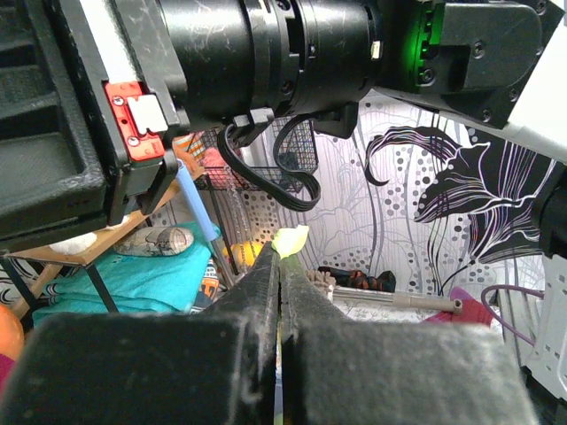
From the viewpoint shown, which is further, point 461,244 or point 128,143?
point 461,244

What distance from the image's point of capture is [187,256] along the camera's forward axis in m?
0.601

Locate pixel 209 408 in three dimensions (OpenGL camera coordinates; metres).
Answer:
(-0.007, -0.017, -0.031)

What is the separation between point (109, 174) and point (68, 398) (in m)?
0.076

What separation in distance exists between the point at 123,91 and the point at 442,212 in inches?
29.29

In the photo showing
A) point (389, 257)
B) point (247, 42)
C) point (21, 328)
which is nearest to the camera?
point (247, 42)

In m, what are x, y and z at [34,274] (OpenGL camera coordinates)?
(-0.443, -0.101, -0.610)

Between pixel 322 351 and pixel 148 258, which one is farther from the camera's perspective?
pixel 148 258

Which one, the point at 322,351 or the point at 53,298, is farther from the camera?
the point at 53,298

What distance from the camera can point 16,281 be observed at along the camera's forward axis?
0.555 metres

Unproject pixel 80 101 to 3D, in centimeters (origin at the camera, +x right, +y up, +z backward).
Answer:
(-5.4, 3.1, -9.0)

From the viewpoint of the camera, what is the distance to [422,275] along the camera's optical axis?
2.729 ft

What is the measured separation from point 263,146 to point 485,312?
0.542 metres

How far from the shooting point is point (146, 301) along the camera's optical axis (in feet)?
1.720

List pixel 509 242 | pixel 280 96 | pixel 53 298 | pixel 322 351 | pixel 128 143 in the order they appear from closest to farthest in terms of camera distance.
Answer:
pixel 322 351
pixel 128 143
pixel 280 96
pixel 53 298
pixel 509 242

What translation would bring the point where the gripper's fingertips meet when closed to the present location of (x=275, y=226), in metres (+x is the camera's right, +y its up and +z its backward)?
(-0.018, -0.006, -0.792)

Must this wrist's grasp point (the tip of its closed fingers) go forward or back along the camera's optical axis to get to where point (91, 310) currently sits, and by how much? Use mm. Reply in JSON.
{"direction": "forward", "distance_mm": 381}

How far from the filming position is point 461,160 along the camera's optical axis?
0.659 m

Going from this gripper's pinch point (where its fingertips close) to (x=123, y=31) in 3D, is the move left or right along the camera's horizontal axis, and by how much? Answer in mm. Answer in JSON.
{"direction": "left", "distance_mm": 40}

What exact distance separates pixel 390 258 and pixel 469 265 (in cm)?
17.2

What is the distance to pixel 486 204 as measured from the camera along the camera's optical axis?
683 mm

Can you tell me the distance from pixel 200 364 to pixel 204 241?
0.619 metres

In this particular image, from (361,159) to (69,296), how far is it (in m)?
0.603

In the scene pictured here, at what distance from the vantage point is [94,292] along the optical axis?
531mm

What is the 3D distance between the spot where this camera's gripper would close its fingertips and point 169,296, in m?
0.433

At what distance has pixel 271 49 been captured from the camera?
0.123m

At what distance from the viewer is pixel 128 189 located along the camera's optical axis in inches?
4.01
